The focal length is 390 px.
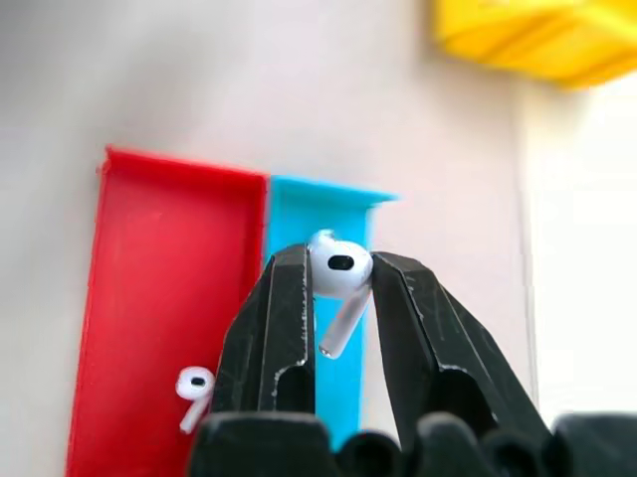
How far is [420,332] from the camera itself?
0.221ft

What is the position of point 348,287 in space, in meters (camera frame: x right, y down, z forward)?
(0.008, 0.012, 0.098)

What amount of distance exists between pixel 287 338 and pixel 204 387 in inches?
5.47

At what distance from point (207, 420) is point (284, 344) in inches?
0.69

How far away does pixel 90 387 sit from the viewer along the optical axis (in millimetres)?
170

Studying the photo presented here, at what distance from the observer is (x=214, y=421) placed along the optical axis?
48 millimetres

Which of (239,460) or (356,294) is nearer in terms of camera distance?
(239,460)

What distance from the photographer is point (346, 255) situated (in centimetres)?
9.4

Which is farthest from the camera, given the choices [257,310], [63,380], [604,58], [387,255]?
[604,58]

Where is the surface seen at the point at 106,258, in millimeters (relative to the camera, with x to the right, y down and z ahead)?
(-94, 9, 175)

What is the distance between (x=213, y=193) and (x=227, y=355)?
0.142 m

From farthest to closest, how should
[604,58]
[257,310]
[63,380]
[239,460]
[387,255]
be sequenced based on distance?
1. [604,58]
2. [63,380]
3. [387,255]
4. [257,310]
5. [239,460]

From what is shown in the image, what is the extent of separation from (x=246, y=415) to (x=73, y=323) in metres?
0.158

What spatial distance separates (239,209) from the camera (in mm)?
199

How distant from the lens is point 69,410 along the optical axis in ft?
0.551

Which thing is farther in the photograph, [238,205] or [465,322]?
[238,205]

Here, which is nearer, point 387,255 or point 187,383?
point 387,255

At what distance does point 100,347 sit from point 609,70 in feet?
1.189

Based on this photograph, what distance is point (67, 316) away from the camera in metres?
0.170

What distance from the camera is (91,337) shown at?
0.561 feet

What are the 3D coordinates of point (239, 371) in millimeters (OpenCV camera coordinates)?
(-12, 20, 60)

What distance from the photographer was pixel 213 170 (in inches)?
6.69
